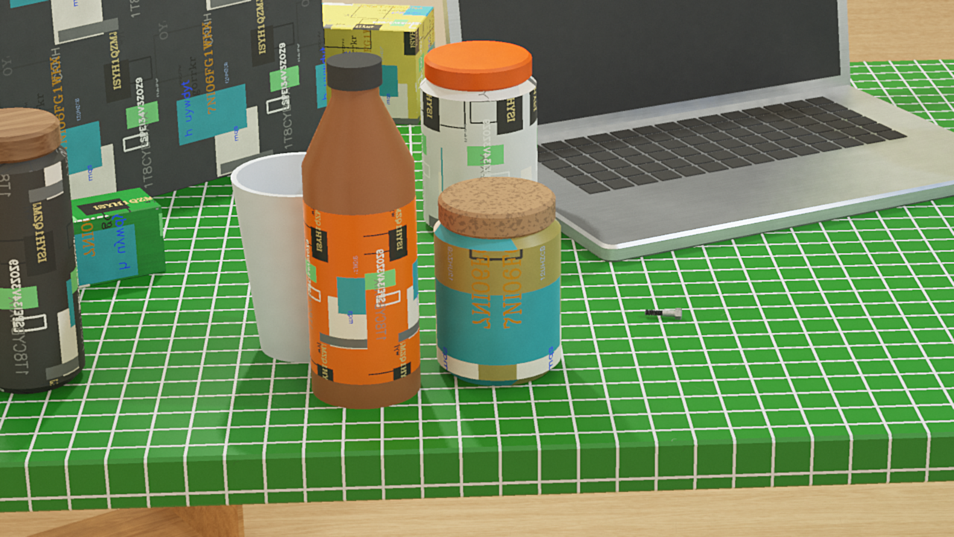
- Distance of the spot at 153,230 from the lens? [meters] Digits only.
= 1.43
- Estimate the real-world distance between the spot at 101,280 and the jar at 476,116. [meters] Digits only.
= 0.26
- When you look at this picture and think about how far things are from the camera, which would you say is nearer, the laptop at 705,119 or the spot at 708,255?
= spot at 708,255
- Tell me if the bolt at 665,313 is beyond 2 m from the camera. (yes/no)
= No
- Estimate how far from the lens the bottle at 361,245 is. [meters] Digits only.
= 1.21
- What depth does the camera see the jar at 476,116 at? [meters] Digits only.
= 1.45
